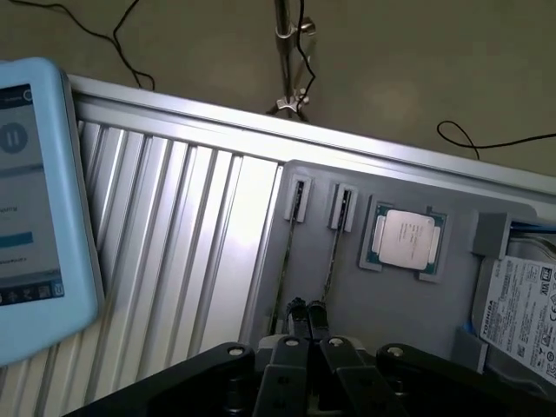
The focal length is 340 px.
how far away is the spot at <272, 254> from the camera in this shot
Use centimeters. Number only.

27.9

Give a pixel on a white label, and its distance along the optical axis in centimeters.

<523, 315>, 20.7 centimeters

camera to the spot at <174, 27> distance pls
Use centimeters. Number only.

113.8

